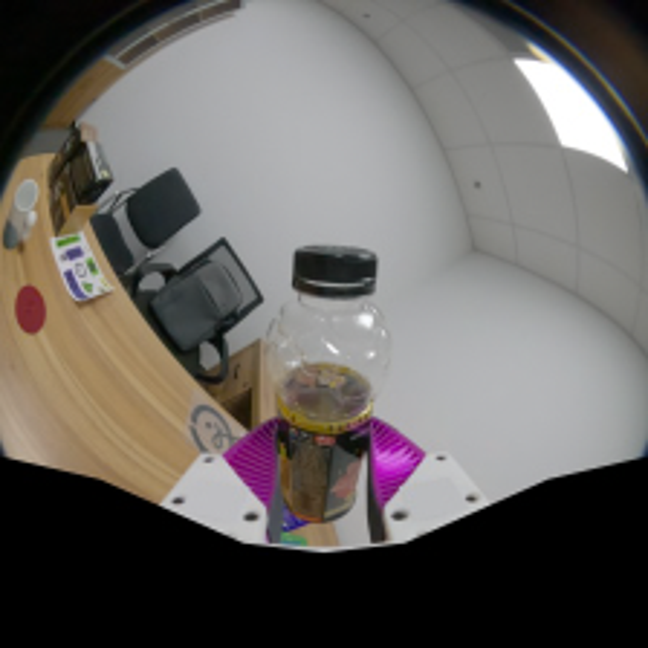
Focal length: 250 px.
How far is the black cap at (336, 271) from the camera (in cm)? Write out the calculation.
Real size ≈ 3.2 cm
Endpoints: (293, 271), (374, 271)
Size in the image = 374 - 293 = 81 px
Distance = focal length · real size / size in the image = 250 · 3.2 / 81 = 9.9 cm
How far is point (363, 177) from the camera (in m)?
1.53
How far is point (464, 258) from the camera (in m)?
1.96
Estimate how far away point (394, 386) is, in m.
1.32
